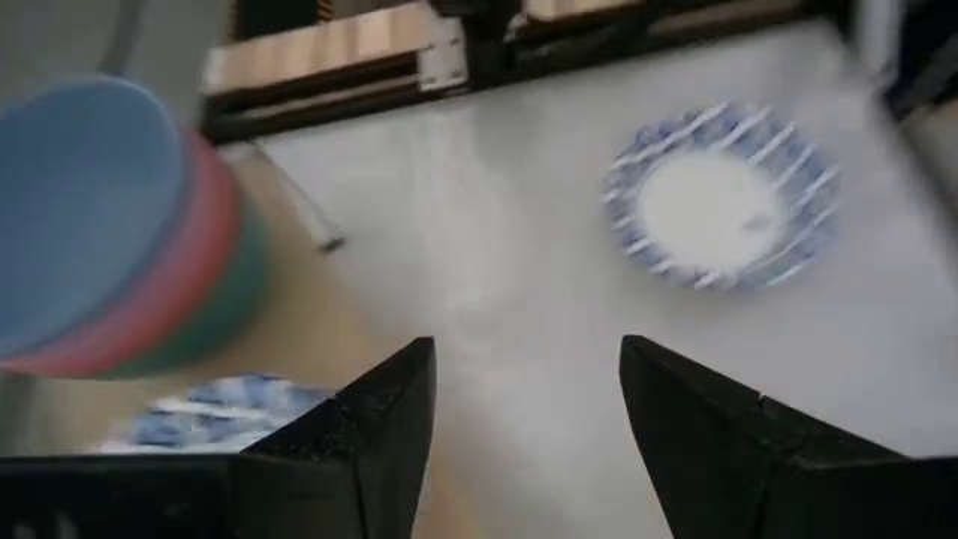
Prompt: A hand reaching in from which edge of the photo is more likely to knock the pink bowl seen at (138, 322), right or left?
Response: left

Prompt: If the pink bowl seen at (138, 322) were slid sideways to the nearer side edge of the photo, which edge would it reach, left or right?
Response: left

